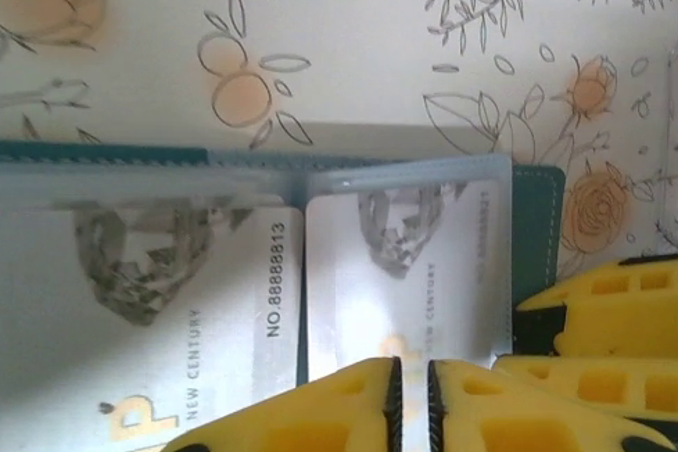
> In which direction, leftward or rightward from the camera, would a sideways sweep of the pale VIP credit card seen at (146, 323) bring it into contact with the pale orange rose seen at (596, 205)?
Rightward.
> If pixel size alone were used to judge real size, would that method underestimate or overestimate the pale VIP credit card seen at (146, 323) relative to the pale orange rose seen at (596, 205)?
Overestimate.
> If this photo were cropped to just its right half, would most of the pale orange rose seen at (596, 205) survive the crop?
Yes.
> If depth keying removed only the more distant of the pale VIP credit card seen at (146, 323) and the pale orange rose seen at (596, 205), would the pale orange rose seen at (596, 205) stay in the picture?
No.
